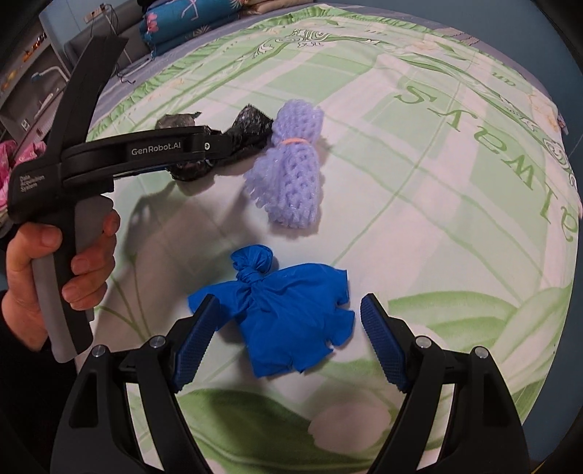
What depth would a depth sensor at the camera report for the point at <240, 71>?
13.8 in
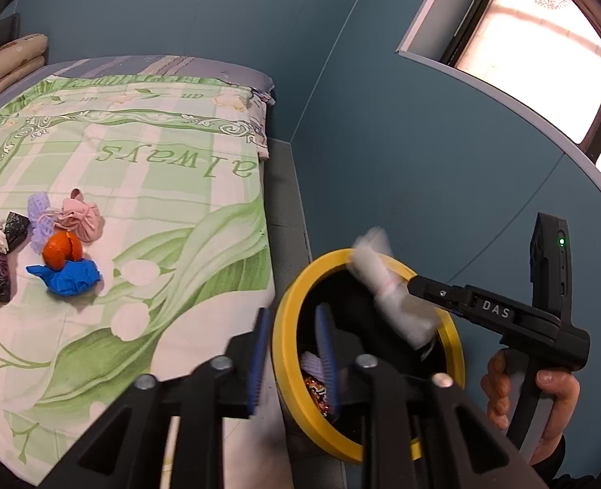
What depth would a depth sensor at the camera report for the point at <127, 371>?
7.3 in
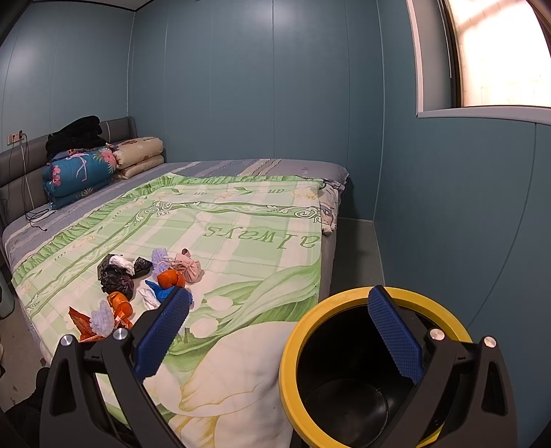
What depth would a depth sensor at the camera report for the point at <270, 107>?
64.0 in
